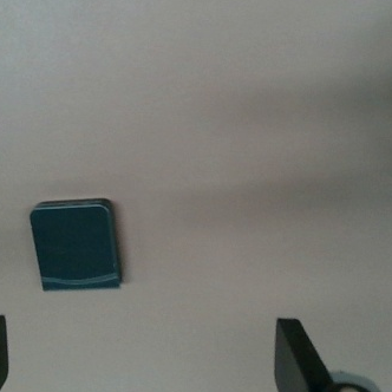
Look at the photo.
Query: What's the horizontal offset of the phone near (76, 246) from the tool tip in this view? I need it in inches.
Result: left 2.9 inches
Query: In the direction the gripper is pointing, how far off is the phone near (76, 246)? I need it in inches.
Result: 9.4 inches
